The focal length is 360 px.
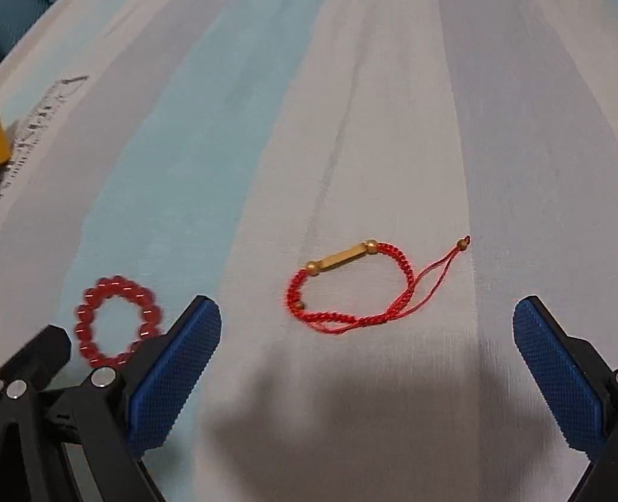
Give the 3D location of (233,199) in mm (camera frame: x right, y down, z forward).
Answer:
(-53, -35, 250)

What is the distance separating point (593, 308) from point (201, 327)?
0.21 meters

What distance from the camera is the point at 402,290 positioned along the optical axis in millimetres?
196

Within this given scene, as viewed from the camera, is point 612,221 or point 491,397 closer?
point 491,397

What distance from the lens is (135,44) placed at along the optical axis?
1.375 feet

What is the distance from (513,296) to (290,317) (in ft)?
0.41

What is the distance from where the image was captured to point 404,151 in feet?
0.80

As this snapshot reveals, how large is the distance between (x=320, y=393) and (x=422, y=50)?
0.31 meters

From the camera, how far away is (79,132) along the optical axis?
1.110 feet

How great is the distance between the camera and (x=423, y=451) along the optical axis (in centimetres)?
15.7

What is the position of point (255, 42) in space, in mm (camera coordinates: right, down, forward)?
(-67, -224, 350)

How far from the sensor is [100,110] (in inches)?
13.79

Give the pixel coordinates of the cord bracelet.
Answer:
(355, 286)

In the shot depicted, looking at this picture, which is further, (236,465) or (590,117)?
(590,117)

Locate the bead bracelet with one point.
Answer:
[119,321]

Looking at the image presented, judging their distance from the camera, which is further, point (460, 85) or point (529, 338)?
point (460, 85)

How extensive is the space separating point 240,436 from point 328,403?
52 millimetres

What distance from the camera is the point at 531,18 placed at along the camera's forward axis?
0.31 metres

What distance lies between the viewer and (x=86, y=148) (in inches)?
12.56
